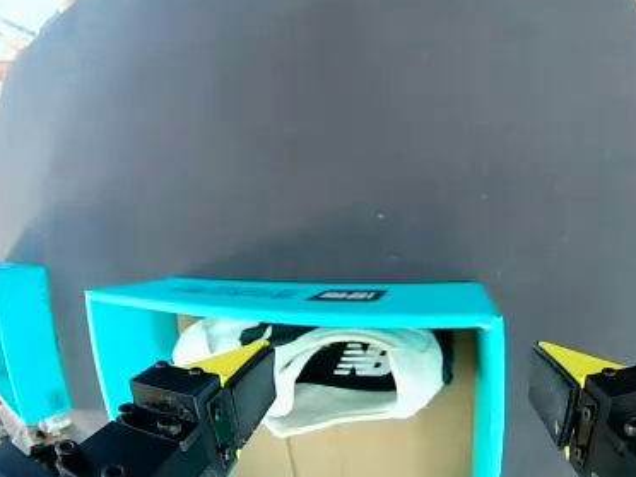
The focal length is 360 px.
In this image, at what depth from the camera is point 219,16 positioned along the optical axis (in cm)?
42.8

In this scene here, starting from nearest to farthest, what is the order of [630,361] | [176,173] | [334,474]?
1. [630,361]
2. [334,474]
3. [176,173]

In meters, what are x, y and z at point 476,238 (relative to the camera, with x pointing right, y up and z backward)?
(0.145, -0.001, -0.312)

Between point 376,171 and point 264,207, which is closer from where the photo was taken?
point 376,171

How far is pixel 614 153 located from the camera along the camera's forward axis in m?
0.258

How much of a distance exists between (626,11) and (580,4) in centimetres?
6.4

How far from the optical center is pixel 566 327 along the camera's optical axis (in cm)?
27.9

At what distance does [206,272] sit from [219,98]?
0.692 ft

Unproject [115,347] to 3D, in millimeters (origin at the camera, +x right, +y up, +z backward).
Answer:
(-228, -119, -339)

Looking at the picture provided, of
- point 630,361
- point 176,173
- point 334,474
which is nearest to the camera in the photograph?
point 630,361

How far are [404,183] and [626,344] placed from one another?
0.288 metres

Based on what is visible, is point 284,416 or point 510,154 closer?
point 284,416

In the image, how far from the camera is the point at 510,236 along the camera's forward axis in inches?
11.82

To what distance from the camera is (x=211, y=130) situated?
422mm

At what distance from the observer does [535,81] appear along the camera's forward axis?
0.938 ft

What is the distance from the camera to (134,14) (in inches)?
20.08

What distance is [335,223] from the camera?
1.187ft

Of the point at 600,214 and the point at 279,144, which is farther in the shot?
the point at 279,144

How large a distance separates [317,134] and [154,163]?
0.803 feet

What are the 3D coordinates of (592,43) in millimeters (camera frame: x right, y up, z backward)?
(280, 209, -259)

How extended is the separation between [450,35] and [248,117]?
9.58 inches

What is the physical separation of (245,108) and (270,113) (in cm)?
3.8

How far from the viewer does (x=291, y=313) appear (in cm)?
22.9
